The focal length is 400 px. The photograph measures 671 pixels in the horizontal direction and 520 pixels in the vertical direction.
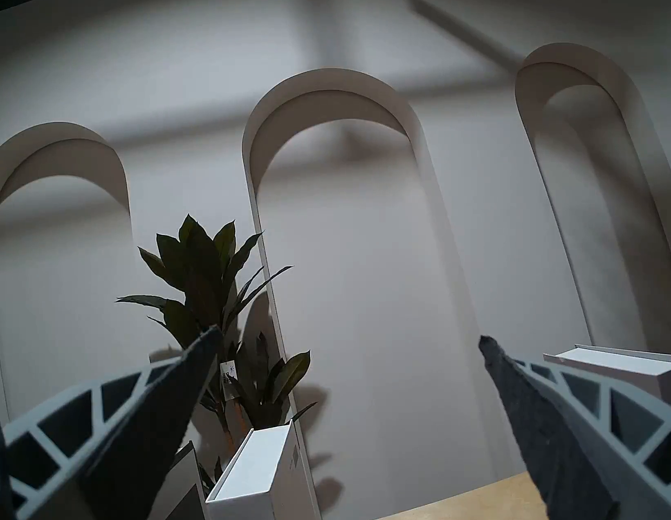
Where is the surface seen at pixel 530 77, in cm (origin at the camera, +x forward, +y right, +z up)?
(200.7, 105.9, 99.5)

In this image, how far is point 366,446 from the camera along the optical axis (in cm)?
168.0

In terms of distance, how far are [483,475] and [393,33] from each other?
2.071 m

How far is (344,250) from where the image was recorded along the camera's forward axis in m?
1.808

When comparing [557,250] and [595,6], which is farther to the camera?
[595,6]

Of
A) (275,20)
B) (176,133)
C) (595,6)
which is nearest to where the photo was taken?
(176,133)

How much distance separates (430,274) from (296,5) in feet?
4.679

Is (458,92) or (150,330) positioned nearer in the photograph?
(150,330)

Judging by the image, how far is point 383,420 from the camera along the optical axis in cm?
169.8

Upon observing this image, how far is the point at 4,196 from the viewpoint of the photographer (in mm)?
1752

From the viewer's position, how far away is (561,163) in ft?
6.355

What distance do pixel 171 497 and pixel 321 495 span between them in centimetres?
155.0

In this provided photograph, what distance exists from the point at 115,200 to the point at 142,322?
0.573 m

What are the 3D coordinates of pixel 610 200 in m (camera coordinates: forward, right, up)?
(1.917, 1.446, 0.306)

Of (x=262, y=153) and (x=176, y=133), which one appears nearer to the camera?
(x=176, y=133)

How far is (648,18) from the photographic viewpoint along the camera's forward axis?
6.302ft

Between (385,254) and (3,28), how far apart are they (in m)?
2.267

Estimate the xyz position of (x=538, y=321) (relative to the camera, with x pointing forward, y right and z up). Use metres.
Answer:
(1.598, 0.849, -0.263)

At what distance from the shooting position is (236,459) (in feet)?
0.990

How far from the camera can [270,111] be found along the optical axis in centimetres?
185.7

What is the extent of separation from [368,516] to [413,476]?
0.255 m

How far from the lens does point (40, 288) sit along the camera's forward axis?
5.565ft

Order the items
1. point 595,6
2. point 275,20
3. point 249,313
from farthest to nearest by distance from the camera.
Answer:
point 595,6 → point 275,20 → point 249,313
